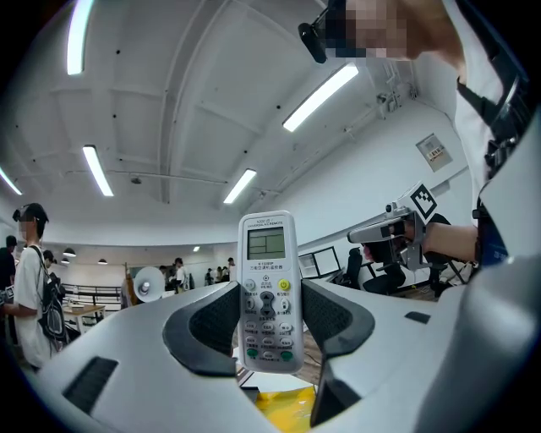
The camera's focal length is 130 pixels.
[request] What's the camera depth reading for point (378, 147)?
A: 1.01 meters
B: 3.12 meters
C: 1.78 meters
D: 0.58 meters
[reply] C
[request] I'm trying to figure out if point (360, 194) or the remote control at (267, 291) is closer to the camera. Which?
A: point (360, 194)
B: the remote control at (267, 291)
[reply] B
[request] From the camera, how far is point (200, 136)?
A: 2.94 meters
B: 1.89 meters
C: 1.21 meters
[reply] B
